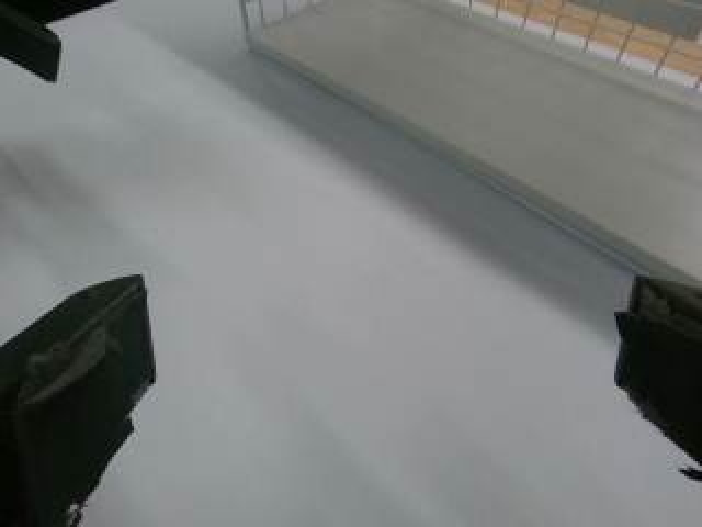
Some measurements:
Quick one: depth of the point at [172, 119] (cm)? Number only. -> 32.9
Please compare the point at [521, 249] and the point at [246, 361] and say which is nearer to the camera. -> point at [246, 361]
Looking at this photo, what's the depth of the point at [643, 431] (cm)? Number only. -> 19.2
Identify whichever of the point at [505, 75] and the point at [624, 293] lies farther from the camera. -> point at [505, 75]
Tell me how far into the scene the point at [398, 295] sits, measured from the camera. [cm] Number only. -> 23.5
What's the 3D distance the point at [521, 249] to the point at [172, 119] (cm)? Number only. -> 24.6
